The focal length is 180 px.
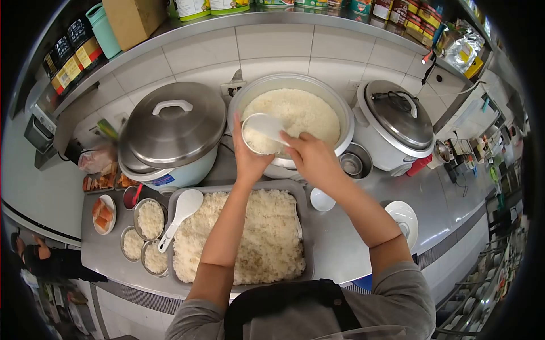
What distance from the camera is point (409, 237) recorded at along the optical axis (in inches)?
22.03

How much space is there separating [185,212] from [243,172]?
301mm

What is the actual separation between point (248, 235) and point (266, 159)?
304 millimetres

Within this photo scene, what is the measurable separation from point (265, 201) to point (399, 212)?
595mm

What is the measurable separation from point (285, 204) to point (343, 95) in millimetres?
682

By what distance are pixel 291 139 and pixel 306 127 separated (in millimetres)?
318

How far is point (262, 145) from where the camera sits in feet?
1.289

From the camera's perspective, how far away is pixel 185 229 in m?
0.525

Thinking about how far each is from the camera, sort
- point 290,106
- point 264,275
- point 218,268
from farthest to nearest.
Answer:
point 290,106 → point 264,275 → point 218,268

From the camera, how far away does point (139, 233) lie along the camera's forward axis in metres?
0.541

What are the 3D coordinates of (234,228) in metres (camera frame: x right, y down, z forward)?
(-0.079, 0.123, 0.380)

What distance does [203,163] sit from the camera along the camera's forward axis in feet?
2.274

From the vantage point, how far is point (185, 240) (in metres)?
0.495

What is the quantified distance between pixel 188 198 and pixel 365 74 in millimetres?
1001

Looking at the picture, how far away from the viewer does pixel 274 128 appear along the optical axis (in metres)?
0.394

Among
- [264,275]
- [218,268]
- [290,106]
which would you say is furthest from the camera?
[290,106]

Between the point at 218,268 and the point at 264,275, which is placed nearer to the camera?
the point at 218,268

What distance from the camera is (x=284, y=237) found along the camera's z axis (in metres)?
0.553

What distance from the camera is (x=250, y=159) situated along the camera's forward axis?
1.308ft

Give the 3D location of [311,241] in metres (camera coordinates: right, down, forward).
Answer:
(0.141, 0.219, 0.533)

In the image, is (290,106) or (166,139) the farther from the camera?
(290,106)

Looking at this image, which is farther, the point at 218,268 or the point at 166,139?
the point at 166,139

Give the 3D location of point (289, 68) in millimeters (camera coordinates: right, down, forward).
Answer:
(93, -472, 669)
